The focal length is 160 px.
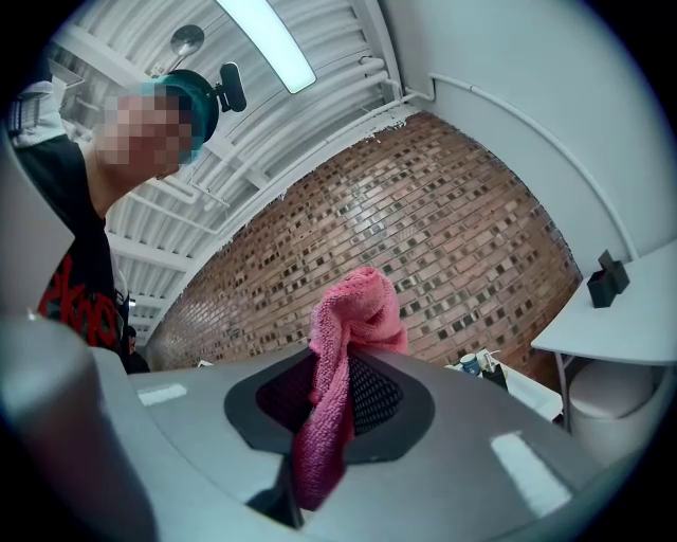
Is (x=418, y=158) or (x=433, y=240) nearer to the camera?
(x=433, y=240)

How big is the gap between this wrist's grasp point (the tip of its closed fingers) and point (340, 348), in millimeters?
13

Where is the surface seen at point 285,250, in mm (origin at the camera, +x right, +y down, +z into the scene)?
(-385, -111, 1145)

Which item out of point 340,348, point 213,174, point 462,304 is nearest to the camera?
point 340,348

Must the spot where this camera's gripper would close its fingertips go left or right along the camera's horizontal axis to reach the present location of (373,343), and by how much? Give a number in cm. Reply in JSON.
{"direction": "right", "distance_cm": 3.3}

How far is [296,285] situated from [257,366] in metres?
0.999

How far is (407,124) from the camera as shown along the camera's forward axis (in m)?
1.011

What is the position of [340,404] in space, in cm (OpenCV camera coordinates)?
(0.2, 8.5, 8.0)

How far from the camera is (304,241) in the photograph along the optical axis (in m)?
1.096

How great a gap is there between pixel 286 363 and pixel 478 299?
908mm

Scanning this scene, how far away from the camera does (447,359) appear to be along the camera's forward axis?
2.016 feet

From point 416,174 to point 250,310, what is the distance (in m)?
1.550

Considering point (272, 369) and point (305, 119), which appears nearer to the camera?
point (272, 369)

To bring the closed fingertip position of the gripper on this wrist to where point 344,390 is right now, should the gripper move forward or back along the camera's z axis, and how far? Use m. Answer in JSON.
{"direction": "back", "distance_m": 0.021}

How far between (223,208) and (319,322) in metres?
2.139

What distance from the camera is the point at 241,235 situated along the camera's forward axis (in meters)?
1.429

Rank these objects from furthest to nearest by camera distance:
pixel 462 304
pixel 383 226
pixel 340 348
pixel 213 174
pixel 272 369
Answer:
1. pixel 213 174
2. pixel 383 226
3. pixel 462 304
4. pixel 340 348
5. pixel 272 369

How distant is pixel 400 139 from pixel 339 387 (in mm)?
1476

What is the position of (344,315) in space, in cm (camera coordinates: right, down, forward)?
(0.4, 3.2, 10.0)

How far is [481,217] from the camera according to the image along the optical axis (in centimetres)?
68.6

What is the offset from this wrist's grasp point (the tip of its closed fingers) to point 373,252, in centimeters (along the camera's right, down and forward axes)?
(21.3, -12.6, 78.2)

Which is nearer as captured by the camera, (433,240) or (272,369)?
(272,369)

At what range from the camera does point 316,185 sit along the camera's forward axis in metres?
1.189

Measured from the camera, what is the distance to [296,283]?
1038mm

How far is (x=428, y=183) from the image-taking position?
0.847 meters

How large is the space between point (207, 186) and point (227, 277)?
2.805ft

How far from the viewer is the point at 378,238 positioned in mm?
897
